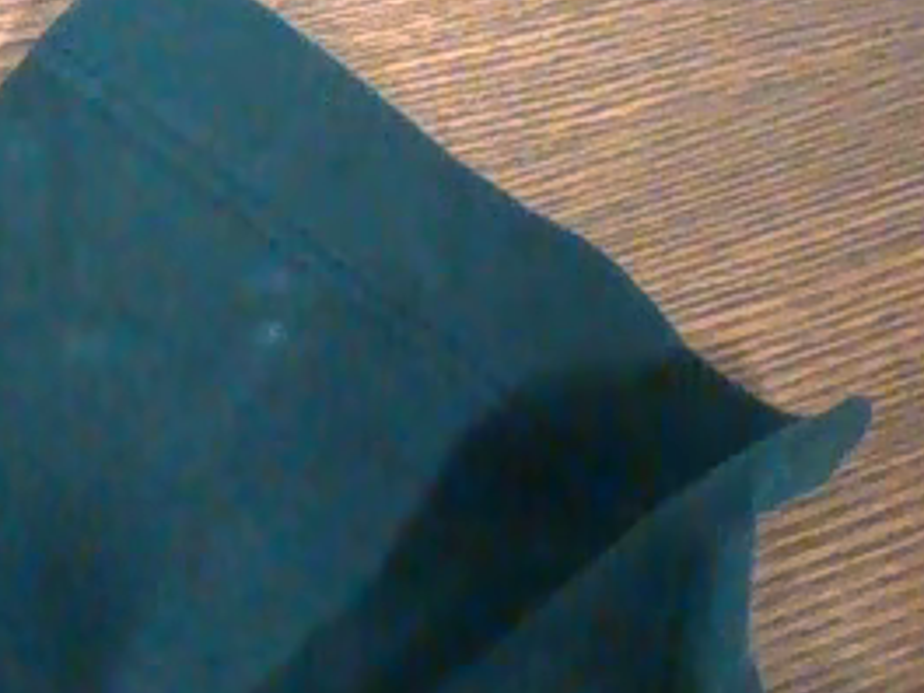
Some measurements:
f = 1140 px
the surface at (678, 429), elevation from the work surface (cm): 0.0
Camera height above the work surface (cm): 15.0
